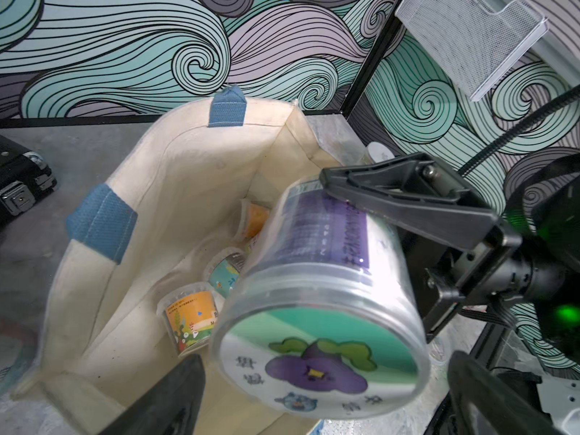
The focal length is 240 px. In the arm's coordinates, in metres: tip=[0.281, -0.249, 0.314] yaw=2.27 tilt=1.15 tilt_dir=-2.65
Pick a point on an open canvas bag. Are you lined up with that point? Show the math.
Open canvas bag: pixel (163, 176)
Where the gripper would land if lowered vertically: (229, 397)
Offset right in the picture: about -0.114 m
Offset up in the picture: about 0.149 m
Picture right, in the arm's axes = (cos(yaw), sin(yaw)) = (cos(2.27), sin(2.27)) = (-0.644, 0.765)
Picture up, in the arm's axes = (-sin(yaw), cos(yaw)) = (-0.765, -0.644)
Move = offset right * picture right + offset up * picture up = -0.114 * (-0.644, 0.765) + 0.149 * (-0.765, -0.644) = (-0.041, -0.183) m
Goal = tip + move = (0.281, -0.249) + (-0.041, -0.183) = (0.240, -0.432) m
Length of the move = sqrt((-0.041)^2 + (-0.183)^2) = 0.188 m
Lined up (within 0.02 m)? 0.188 >= 0.02, so no
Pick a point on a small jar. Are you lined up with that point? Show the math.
Small jar: pixel (190, 316)
Where the gripper would land if lowered vertically: (229, 397)
Offset right in the picture: about -0.071 m
Offset up in the picture: about 0.079 m
Picture right, in the arm's axes = (cos(yaw), sin(yaw)) = (cos(2.27), sin(2.27)) = (-0.644, 0.765)
Picture up, in the arm's axes = (-sin(yaw), cos(yaw)) = (-0.765, -0.644)
Move = offset right * picture right + offset up * picture up = -0.071 * (-0.644, 0.765) + 0.079 * (-0.765, -0.644) = (-0.015, -0.105) m
Goal = tip + move = (0.281, -0.249) + (-0.015, -0.105) = (0.266, -0.354) m
Length of the move = sqrt((-0.015)^2 + (-0.105)^2) = 0.106 m
Lined up (within 0.02 m)? 0.106 >= 0.02, so no
